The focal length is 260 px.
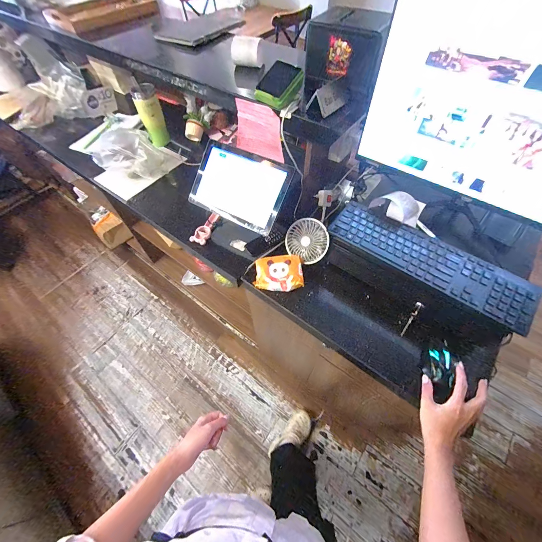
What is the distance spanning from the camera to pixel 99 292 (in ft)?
5.29

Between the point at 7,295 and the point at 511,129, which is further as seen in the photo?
the point at 7,295

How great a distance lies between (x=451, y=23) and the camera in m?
0.38

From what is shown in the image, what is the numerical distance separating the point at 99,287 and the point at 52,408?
2.259 ft

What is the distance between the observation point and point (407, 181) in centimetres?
69.8

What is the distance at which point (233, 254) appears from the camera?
0.78 metres

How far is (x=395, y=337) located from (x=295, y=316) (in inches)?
9.65

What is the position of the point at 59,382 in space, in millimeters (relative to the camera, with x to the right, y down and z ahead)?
(-1069, 564, 1288)

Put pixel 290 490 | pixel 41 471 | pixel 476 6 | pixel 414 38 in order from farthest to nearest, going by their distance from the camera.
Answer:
pixel 41 471 > pixel 290 490 > pixel 414 38 > pixel 476 6

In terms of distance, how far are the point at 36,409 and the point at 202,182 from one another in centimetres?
135.1

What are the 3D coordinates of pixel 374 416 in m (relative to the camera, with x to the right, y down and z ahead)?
(0.492, 0.692, 1.216)

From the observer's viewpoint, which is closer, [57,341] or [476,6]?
[476,6]

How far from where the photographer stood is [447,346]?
54.8 centimetres

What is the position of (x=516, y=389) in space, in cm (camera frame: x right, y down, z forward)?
(119.7, 57.7, 124.6)

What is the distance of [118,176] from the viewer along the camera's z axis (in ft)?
2.95

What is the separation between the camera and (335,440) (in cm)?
119.0

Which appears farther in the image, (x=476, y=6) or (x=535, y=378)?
(x=535, y=378)

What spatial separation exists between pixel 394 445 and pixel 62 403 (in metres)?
1.59

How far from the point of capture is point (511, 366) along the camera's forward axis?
1.29 m

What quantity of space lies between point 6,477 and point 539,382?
7.857 ft

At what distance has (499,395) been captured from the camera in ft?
4.13

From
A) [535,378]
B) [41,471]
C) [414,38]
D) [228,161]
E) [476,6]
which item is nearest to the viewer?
[476,6]

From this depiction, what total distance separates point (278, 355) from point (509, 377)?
1158 millimetres
